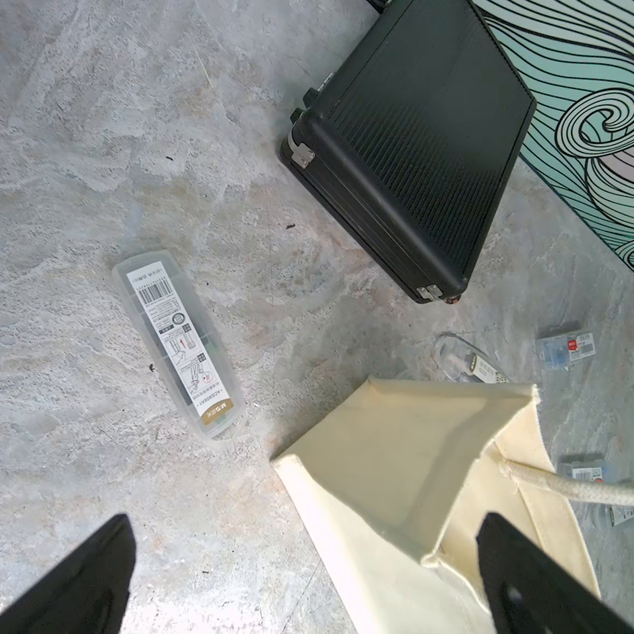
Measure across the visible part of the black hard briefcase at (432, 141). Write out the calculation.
True size ≈ 20.3 cm
Endpoints: (350, 55), (496, 208)
Apparent size = √((496 - 350)² + (208 - 55)²) = 211 px
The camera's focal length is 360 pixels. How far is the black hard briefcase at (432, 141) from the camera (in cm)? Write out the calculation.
Distance = focal length × true size / apparent size = 360 × 20.3 / 211 = 34.6 cm
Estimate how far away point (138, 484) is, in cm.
24.5
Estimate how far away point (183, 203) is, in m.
0.28
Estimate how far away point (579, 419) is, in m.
0.53
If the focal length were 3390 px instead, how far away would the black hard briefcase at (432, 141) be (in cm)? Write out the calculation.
Distance = focal length × true size / apparent size = 3390 × 20.3 / 211 = 326.1 cm
